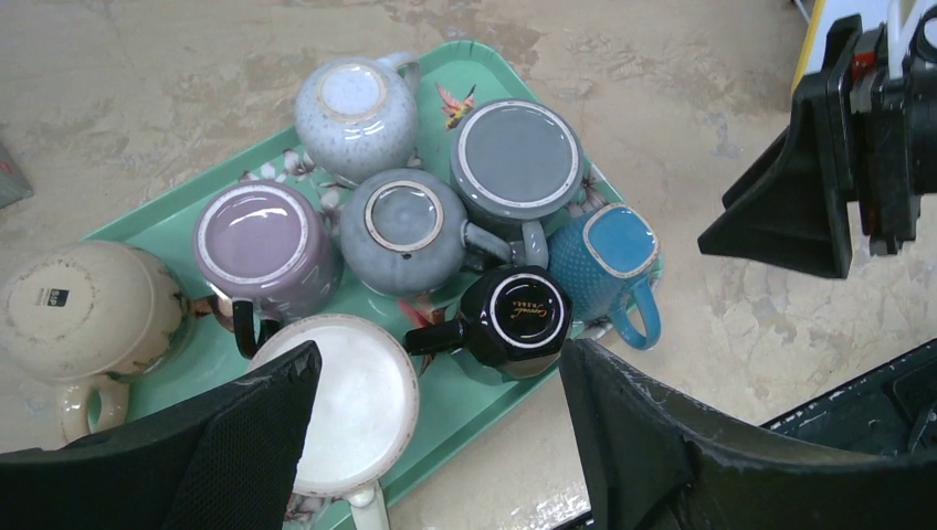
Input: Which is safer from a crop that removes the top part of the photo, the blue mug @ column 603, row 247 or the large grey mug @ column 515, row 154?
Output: the blue mug
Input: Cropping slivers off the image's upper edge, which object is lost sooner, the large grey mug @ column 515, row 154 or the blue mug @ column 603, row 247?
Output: the large grey mug
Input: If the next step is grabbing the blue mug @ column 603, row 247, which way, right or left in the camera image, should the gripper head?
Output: right
